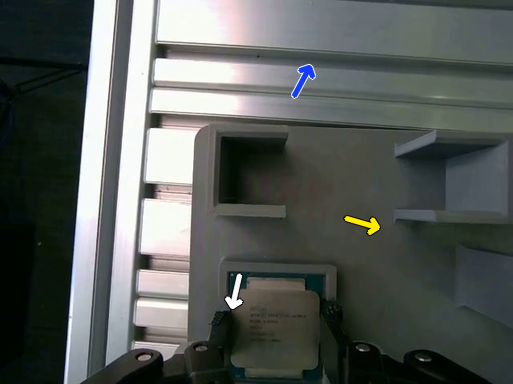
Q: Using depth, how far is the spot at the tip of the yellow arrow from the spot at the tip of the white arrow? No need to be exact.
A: 3 inches
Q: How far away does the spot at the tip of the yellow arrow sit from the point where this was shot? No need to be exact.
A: 7 inches
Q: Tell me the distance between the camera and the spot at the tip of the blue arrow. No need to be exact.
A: 7 inches
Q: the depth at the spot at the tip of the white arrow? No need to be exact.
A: 6 inches
